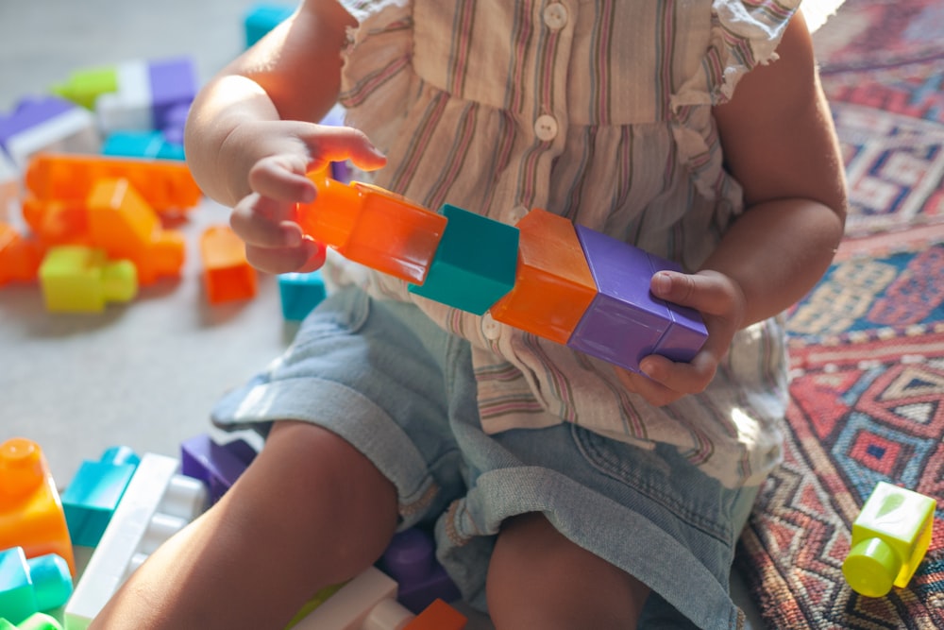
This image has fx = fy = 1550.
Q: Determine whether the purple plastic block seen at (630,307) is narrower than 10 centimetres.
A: yep
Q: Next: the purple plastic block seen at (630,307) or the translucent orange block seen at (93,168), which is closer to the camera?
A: Pretty sure it's the purple plastic block.
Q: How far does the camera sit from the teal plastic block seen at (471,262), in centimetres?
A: Roughly 59.1 centimetres.
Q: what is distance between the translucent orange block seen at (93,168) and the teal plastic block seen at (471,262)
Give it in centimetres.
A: 46.7 centimetres
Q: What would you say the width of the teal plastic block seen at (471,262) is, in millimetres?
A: Something like 33 millimetres.
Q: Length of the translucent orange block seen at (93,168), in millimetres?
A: 111 millimetres.
